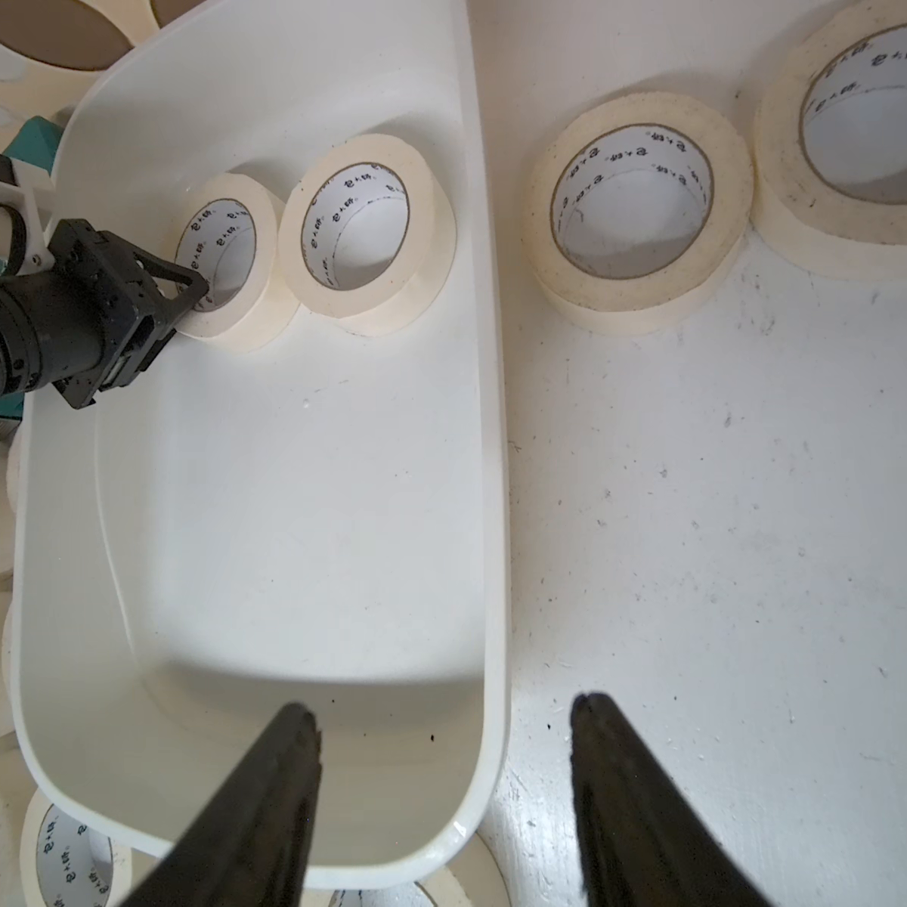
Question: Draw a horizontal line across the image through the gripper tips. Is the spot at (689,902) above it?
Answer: no

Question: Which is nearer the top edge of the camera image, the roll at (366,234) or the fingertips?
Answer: the roll at (366,234)

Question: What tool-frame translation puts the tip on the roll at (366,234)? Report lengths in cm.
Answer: 5.0cm to the left, 5.1cm up, 32.8cm forward

